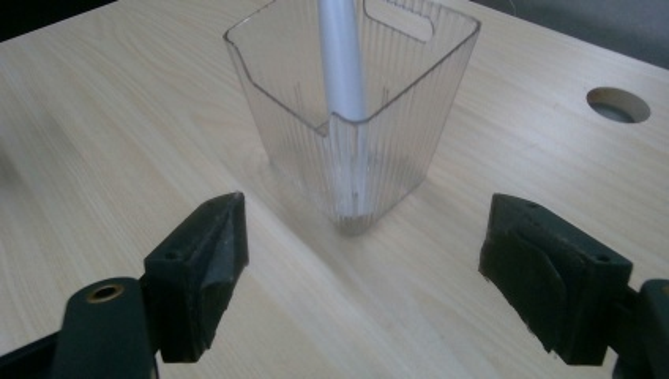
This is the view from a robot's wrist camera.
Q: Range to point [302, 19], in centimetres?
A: ~21.9 centimetres
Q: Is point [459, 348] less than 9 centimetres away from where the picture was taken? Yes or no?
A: no
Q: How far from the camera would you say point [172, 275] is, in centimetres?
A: ~6.5 centimetres
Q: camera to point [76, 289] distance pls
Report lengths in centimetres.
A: ~21.3 centimetres
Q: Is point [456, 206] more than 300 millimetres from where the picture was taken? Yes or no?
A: no
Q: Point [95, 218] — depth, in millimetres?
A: ~244 millimetres
